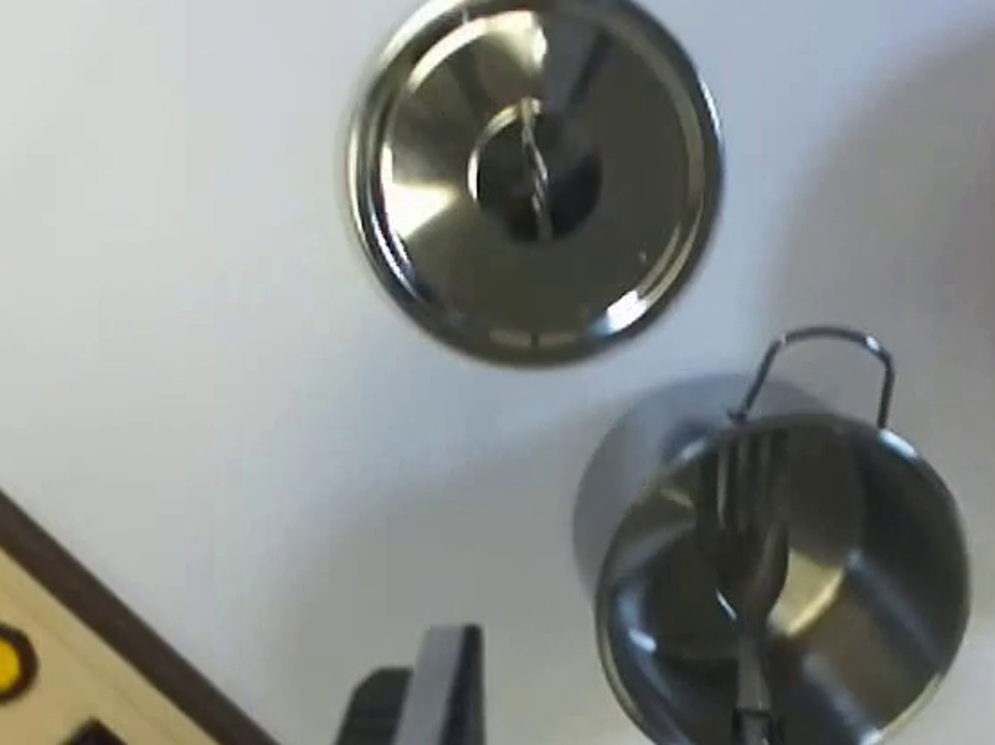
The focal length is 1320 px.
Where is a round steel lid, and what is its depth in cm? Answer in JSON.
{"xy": [537, 117], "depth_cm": 34.3}
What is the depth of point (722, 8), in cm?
34.6
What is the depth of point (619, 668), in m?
0.34
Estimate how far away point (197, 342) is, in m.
0.35
